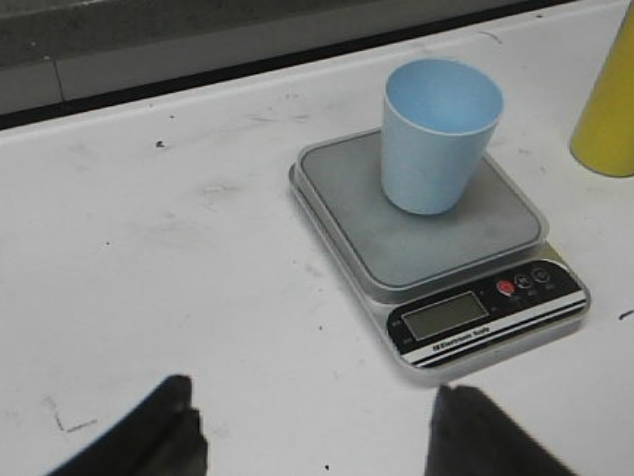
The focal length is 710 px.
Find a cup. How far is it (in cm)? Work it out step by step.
Position in the image: (444, 105)
Edge pixels: (432, 214), (447, 60)
Size in pixels = √((447 − 432)² + (214 − 60)²) = 155 px
True size ≈ 10.0 cm
Depth = focal length × true size ÷ size in pixels = 710 × 10.0 ÷ 155 = 45.8 cm
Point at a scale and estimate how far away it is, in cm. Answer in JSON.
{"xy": [464, 287], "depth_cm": 47.2}
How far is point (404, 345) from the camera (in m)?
0.439
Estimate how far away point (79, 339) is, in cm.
44.9
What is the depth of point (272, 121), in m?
0.601
